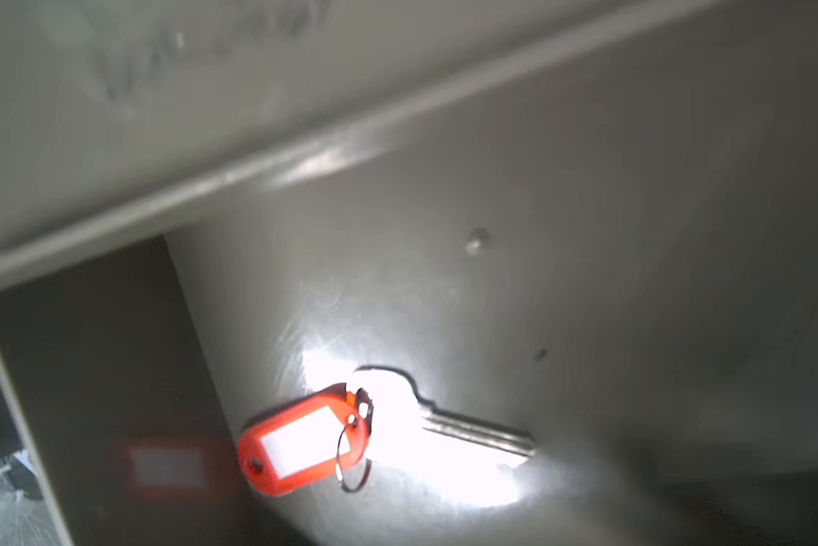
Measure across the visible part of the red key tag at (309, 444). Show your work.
Actual size: about 2.3 cm
Opposite edges: (291, 405), (325, 477)
Size in the image = sqrt((325 - 291)^2 + (477 - 405)^2) = 80 px
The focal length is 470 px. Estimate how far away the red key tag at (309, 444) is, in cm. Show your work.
Depth = focal length * actual size / size in the image = 470 * 2.3 / 80 = 13.5 cm
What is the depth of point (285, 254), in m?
0.131
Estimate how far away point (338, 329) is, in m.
0.130
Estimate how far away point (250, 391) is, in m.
0.143
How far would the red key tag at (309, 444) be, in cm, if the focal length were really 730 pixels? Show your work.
Depth = focal length * actual size / size in the image = 730 * 2.3 / 80 = 21.0 cm
